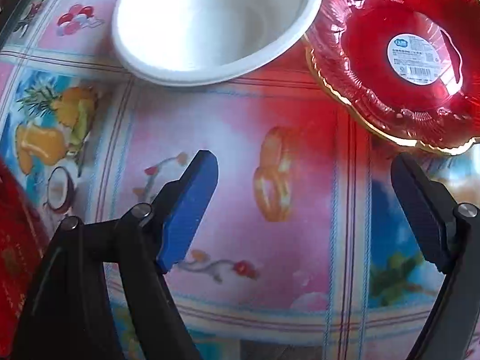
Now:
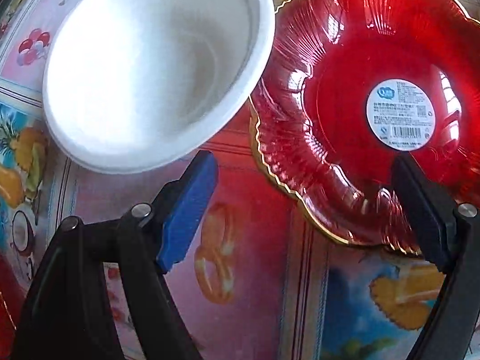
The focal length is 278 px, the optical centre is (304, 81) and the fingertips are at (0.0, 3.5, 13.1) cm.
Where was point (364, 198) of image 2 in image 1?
[394, 112]
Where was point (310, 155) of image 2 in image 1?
[351, 80]
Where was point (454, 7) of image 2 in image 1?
out of view
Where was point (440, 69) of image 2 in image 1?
[443, 30]
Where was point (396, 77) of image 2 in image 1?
[408, 33]
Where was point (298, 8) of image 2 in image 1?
out of view
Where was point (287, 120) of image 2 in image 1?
[333, 53]
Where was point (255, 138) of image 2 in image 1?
[311, 60]
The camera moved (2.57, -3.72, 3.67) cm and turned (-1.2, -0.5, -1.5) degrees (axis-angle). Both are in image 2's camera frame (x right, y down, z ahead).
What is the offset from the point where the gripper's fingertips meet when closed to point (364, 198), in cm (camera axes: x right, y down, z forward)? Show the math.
Match in image 1: (394, 112)
Lens distortion: too large to triangulate
Estimated depth: about 11.9 cm
Right of the camera: about 2.8 cm
Down from the camera: about 5.5 cm
Offset = (right, down, depth) - fingertips = (2.8, 5.5, 11.9) - (0.0, 3.5, 13.1) = (2.8, 2.0, -1.2) cm
Between the fingers? maybe
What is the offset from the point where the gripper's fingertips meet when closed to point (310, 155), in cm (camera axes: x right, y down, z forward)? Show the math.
Match in image 1: (351, 80)
Lens distortion: small
With the camera's turn undone = (351, 80) rotated by (1.2, 0.5, 1.5) degrees = (354, 75)
Disparity in y = 75 - 155 = -80 px
Pixels from centre = 75 - 81 = -6 px
Depth = (focal length * move down - pixels from centre * move ahead) / disparity = (278 * (-3.72) - (-6) * 3.67) / (-80) = (-1034.16 - (-22.02)) / (-80) = -1012.14 / (-80) = 12.7 cm
Right of the camera = (x - centre x) * depth / focal length = (310 - 304) * 12.7 / 278 = 0.3 cm
Down from the camera = (y - centre y) * depth / focal length = (155 - 81) * 12.7 / 278 = 3.4 cm
Offset = (right, down, depth) - fingertips = (0.3, 3.4, 12.7) - (0.0, 3.5, 13.1) = (0.3, -0.1, -0.4) cm
Between the fingers? yes
